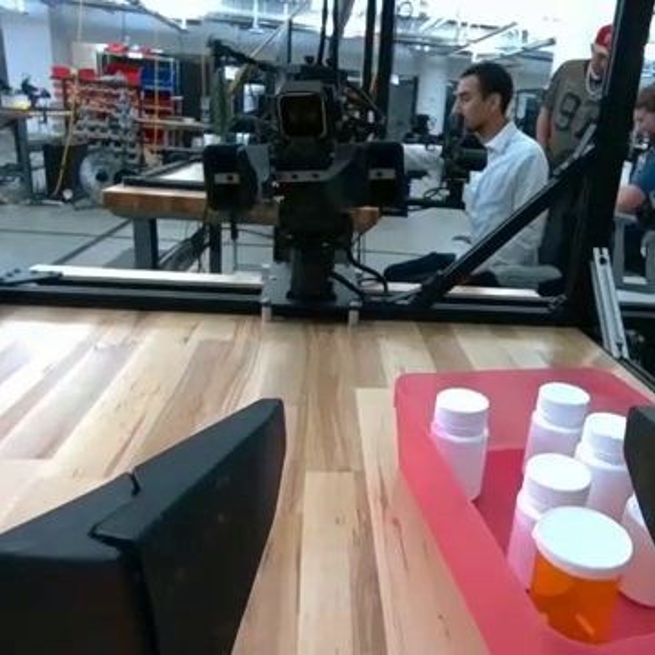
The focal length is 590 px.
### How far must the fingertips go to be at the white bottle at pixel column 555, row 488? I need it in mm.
226 millimetres.

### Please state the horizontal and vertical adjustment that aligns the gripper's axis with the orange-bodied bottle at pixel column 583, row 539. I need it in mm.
Right by 73 millimetres, down by 137 millimetres.

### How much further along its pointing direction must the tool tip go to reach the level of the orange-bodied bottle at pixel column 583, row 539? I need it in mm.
139 millimetres.

